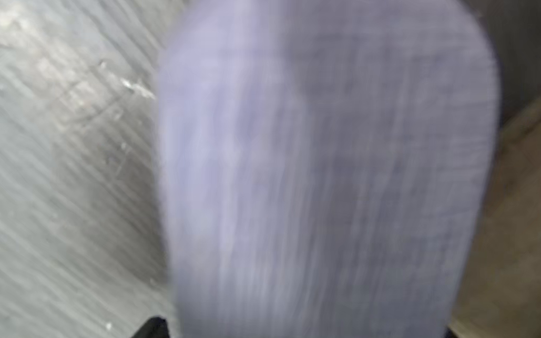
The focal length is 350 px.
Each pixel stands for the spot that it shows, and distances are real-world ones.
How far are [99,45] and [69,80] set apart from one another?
1.0 cm

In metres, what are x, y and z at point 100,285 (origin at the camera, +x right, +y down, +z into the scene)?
(-0.047, 0.030, 0.109)

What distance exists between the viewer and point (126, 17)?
7.9 cm

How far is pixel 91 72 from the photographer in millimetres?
83

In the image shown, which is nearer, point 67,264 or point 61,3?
point 61,3

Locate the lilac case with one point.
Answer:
(322, 141)

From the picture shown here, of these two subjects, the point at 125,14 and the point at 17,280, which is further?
the point at 17,280

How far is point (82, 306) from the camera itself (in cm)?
11.1

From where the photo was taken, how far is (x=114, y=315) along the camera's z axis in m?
0.11

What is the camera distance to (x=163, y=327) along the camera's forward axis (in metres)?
0.09

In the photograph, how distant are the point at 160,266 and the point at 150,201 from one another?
21mm

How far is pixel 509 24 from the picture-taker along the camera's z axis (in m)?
0.09

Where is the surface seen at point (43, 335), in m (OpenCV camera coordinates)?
(-0.064, 0.044, 0.113)

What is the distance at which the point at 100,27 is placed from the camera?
0.08 m

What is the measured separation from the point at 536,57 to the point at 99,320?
14.9 centimetres

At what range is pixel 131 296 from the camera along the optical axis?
0.11 meters
